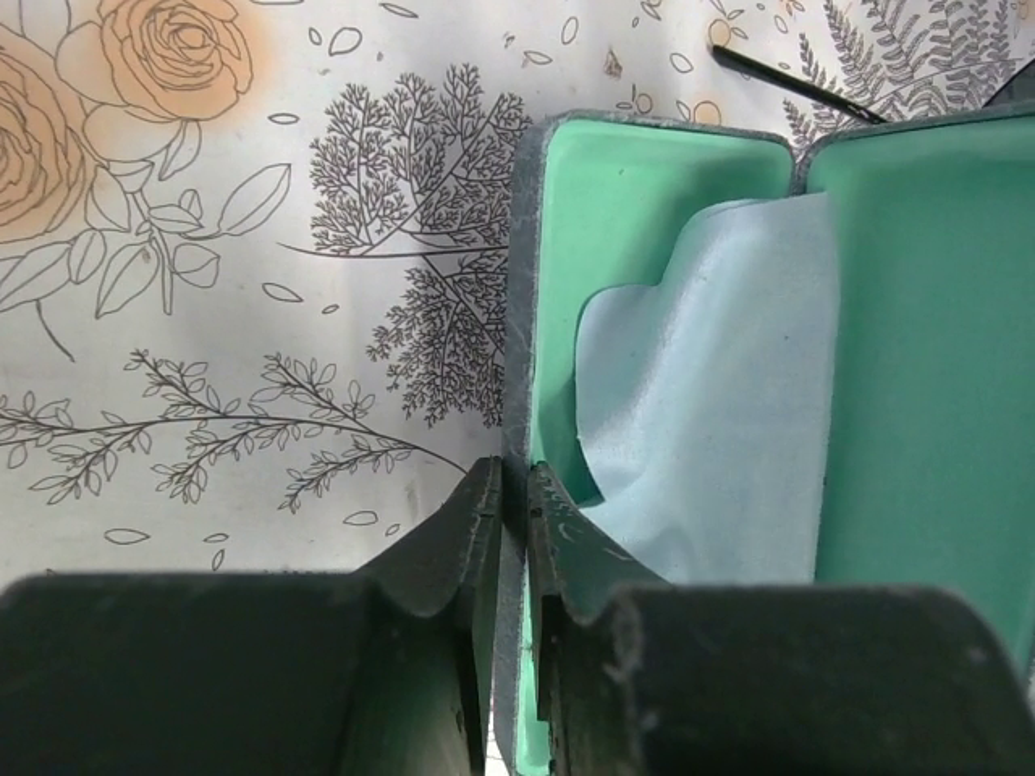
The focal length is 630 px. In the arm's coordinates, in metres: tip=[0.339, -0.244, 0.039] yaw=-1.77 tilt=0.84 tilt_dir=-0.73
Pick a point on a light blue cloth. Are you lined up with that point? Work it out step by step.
Light blue cloth: pixel (705, 367)
Where the gripper would land if lowered straight down: (511, 475)
Error right in the image ≈ 0.046 m
Error up in the image ≈ 0.026 m
Image right, in the arm's axes = (cos(yaw), sin(yaw)) = (cos(-1.77), sin(-1.77)) = (-0.198, -0.980)
Image up, in the arm's axes = (-sin(yaw), cos(yaw)) = (0.980, -0.198)
Move = error right · image right + error up · image up = 0.046 · (-0.198, -0.980) + 0.026 · (0.980, -0.198) = (0.016, -0.050) m
Target = tip + move = (0.339, -0.244) + (0.016, -0.050) = (0.355, -0.294) m
Distance to move = √(0.016² + (-0.050)²) = 0.052 m
Lined up (within 0.02 m)? 0.052 ≥ 0.02, so no
